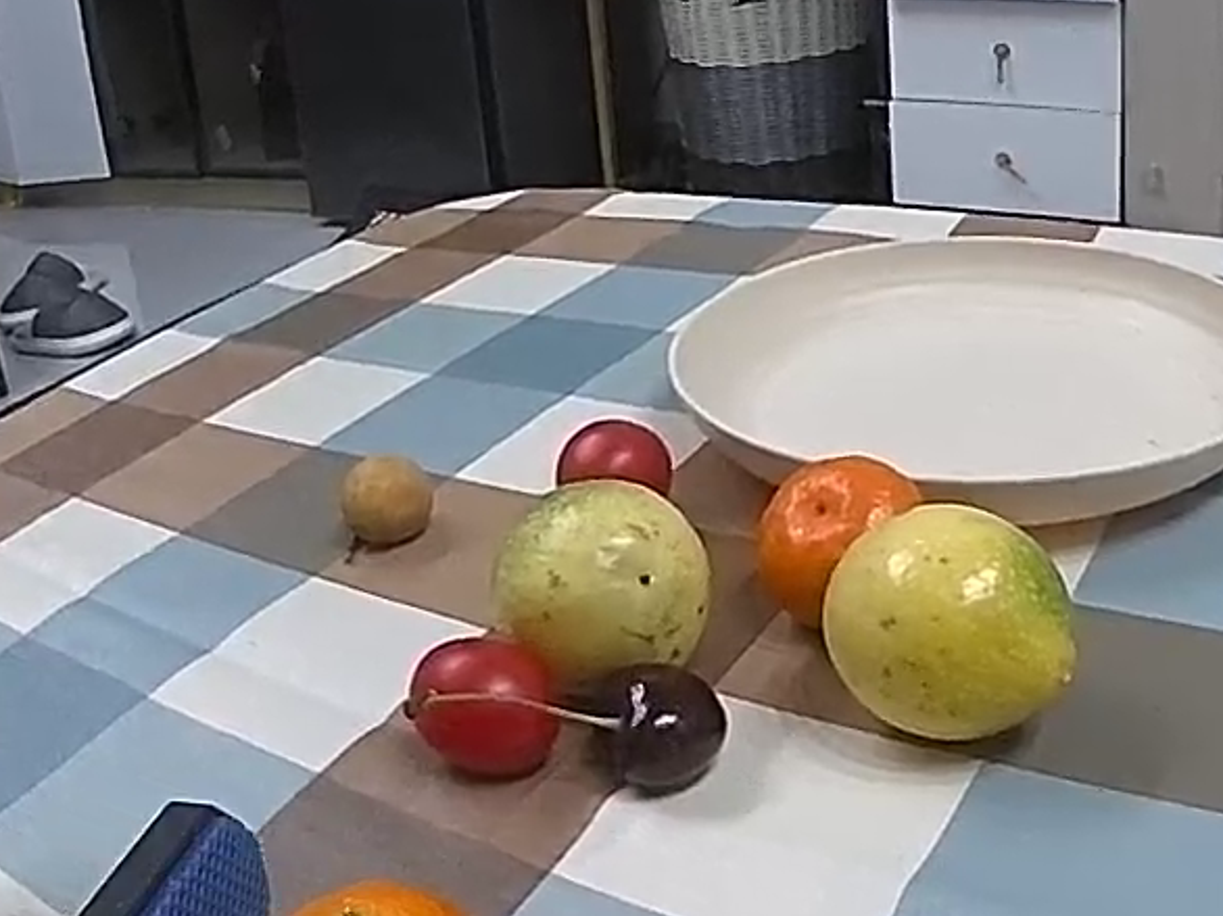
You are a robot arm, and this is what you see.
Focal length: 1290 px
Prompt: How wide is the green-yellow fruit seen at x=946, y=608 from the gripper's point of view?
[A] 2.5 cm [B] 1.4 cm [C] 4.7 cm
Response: C

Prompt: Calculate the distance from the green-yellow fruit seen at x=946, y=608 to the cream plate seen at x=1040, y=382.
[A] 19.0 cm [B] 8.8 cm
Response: A

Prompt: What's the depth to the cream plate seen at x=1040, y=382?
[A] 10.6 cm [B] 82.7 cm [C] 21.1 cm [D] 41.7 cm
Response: D

